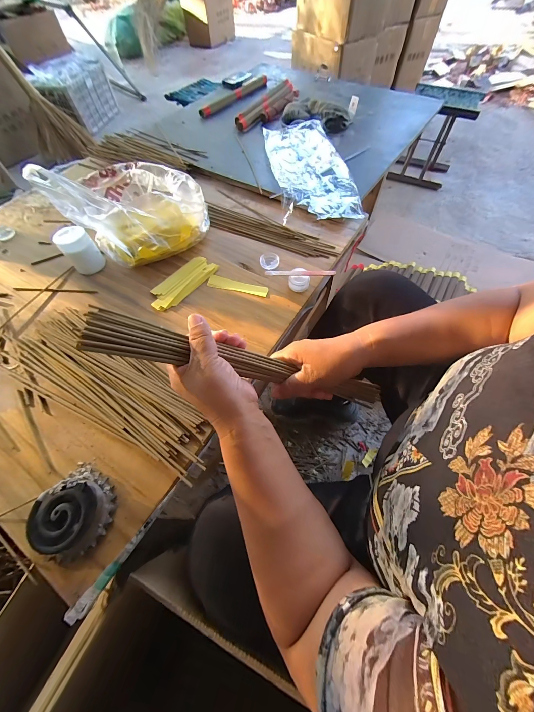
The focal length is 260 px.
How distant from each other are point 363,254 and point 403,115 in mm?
418

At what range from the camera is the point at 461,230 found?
112.3 centimetres

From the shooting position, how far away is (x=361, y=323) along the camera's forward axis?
422mm

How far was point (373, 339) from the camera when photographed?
272mm

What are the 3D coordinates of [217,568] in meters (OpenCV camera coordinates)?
(-0.052, 0.227, 0.276)

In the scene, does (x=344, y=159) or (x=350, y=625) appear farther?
(x=344, y=159)

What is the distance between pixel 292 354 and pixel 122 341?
0.549 ft

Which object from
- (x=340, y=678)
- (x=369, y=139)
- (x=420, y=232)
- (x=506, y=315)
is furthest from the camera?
(x=420, y=232)

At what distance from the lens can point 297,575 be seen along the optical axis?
0.698ft

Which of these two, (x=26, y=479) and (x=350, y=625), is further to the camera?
(x=26, y=479)

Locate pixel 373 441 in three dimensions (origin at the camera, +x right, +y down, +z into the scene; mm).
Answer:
(305, 245, 743)

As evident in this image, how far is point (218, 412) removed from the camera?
229 millimetres

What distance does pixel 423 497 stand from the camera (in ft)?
0.61

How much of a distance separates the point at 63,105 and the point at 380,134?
1.87 meters

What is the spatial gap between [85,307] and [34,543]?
348 millimetres

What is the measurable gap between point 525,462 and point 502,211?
61.35 inches

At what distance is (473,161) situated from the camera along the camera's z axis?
136.6 cm

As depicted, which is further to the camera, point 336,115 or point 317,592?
point 336,115

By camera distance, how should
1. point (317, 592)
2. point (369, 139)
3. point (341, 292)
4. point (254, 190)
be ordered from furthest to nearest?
point (369, 139), point (254, 190), point (341, 292), point (317, 592)

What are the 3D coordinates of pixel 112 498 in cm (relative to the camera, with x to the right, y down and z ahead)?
(-18.3, 16.8, 30.6)

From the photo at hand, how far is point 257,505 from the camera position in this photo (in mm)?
227

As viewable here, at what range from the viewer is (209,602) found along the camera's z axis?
26.3 centimetres

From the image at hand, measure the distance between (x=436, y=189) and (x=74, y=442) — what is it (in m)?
1.70
